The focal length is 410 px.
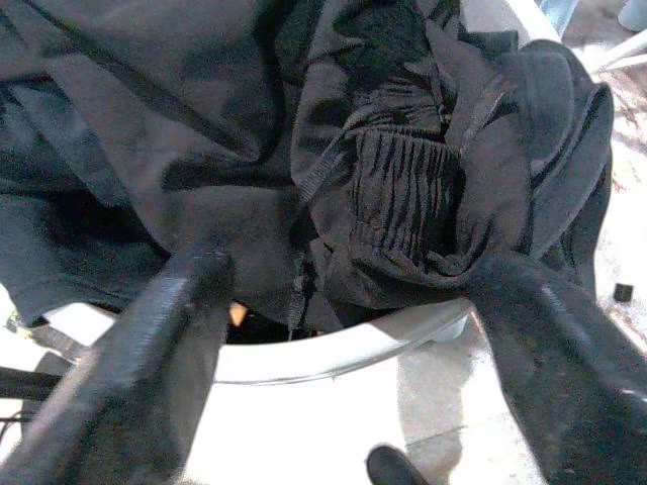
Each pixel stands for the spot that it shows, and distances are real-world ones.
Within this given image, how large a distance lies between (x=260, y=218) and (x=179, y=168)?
4.5cm

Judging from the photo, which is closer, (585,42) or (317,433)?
(317,433)

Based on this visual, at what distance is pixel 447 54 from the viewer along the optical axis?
0.663 feet

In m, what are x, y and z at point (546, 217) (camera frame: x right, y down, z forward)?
(0.081, -0.010, 0.151)

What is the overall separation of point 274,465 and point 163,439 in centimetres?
67.9

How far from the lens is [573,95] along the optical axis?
17.2 centimetres

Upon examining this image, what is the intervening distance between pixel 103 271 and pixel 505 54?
0.757 feet

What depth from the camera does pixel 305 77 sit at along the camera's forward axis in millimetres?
187

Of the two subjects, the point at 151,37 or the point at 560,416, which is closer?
the point at 560,416

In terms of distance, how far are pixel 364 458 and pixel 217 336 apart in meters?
0.655

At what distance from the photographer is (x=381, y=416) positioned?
0.673 m

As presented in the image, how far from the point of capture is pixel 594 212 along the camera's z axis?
176 millimetres

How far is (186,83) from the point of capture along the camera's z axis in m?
0.175

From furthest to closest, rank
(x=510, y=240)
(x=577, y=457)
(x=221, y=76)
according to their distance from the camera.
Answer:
(x=221, y=76) > (x=510, y=240) > (x=577, y=457)

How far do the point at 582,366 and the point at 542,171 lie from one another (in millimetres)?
118

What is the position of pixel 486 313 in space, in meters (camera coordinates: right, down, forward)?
(0.036, 0.016, 0.094)

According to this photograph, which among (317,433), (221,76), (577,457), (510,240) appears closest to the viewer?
(577,457)

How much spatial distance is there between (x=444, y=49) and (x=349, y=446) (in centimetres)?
62.2

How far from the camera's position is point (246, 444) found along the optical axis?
0.672 meters

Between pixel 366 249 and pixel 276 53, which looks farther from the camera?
pixel 276 53

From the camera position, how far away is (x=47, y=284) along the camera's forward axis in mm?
180

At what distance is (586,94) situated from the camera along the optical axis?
17.1 centimetres

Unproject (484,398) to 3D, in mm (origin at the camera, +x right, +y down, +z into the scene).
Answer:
(259, 254, 673)
